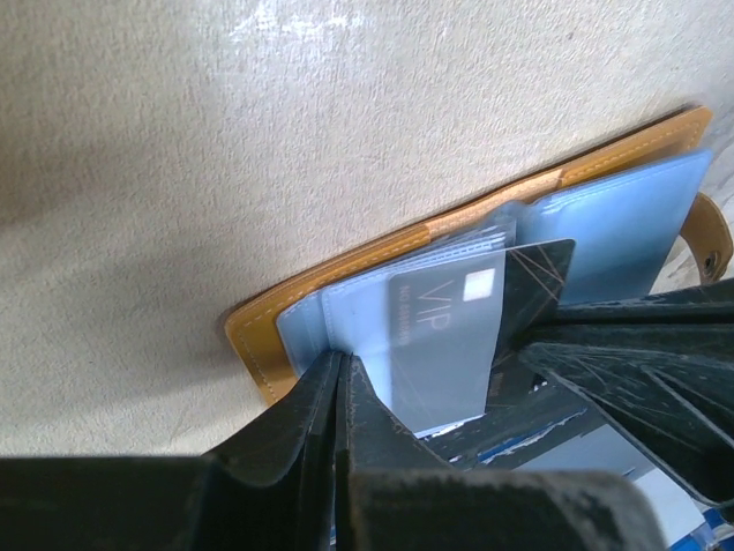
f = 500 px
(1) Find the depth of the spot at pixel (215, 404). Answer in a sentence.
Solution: The distance from the camera to the spot at pixel (215, 404) comes out to 14.5 cm.
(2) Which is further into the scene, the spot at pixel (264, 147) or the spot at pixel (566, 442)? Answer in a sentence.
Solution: Depth comparison of the spot at pixel (264, 147) and the spot at pixel (566, 442): the farther is the spot at pixel (566, 442).
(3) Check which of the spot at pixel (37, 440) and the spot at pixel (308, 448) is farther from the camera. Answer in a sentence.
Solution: Of the spot at pixel (37, 440) and the spot at pixel (308, 448), the more distant from the viewpoint is the spot at pixel (37, 440).
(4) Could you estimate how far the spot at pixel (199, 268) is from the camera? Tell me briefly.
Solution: The depth of the spot at pixel (199, 268) is 10.8 cm.
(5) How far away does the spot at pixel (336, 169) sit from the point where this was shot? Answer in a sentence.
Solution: The spot at pixel (336, 169) is at a depth of 10.8 cm.
